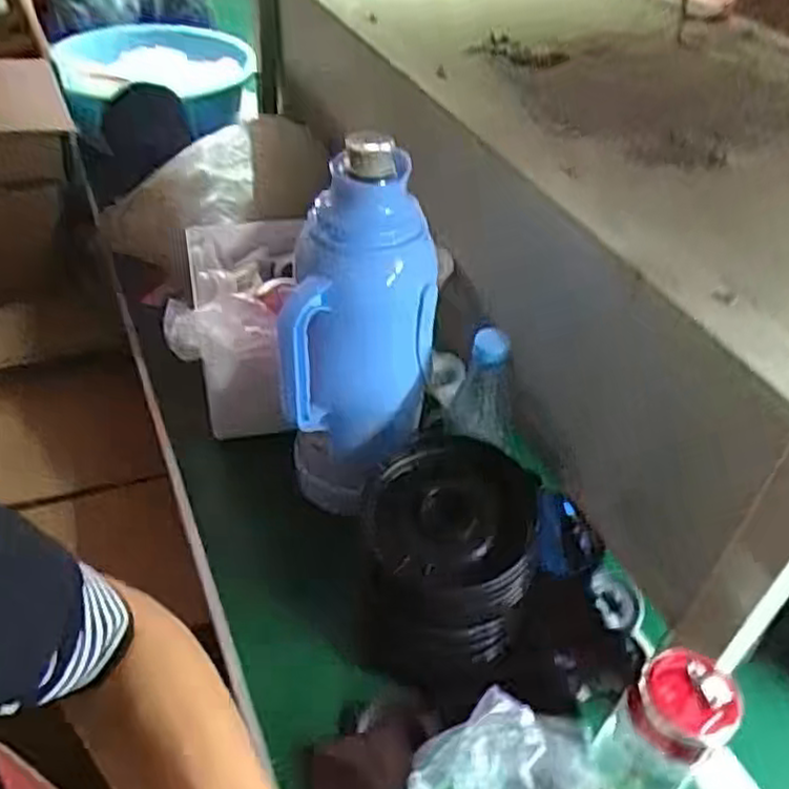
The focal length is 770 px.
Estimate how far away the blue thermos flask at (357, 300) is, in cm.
70.9
